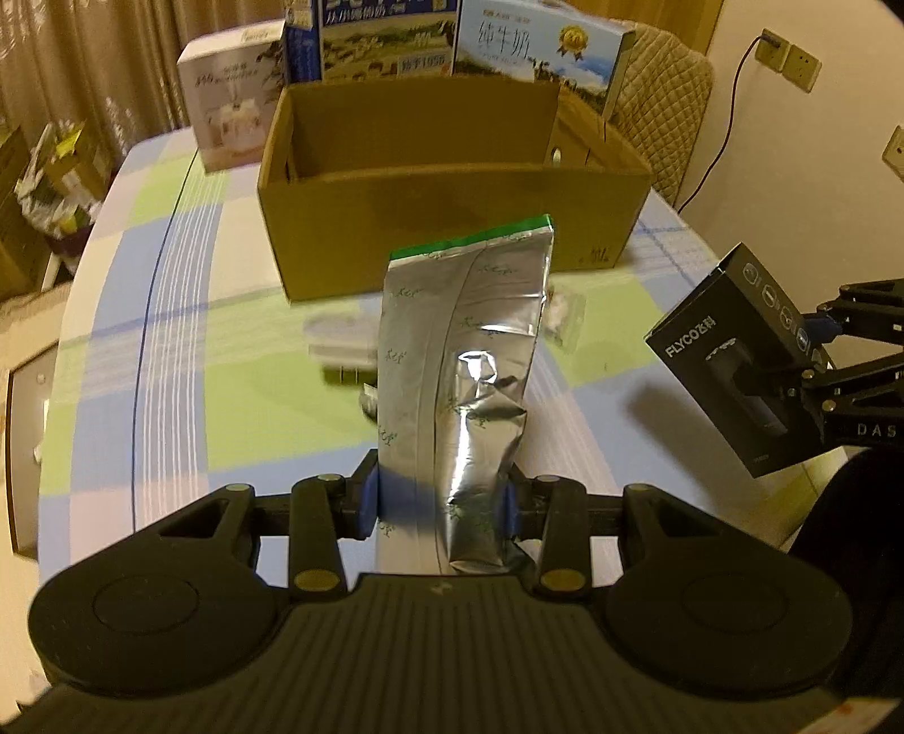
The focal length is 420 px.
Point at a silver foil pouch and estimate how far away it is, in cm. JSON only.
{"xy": [463, 304], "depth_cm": 14.5}
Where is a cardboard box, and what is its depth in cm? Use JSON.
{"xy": [513, 139], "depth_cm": 48.5}
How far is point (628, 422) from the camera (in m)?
0.320
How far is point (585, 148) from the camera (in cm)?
41.2
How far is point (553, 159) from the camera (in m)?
0.493
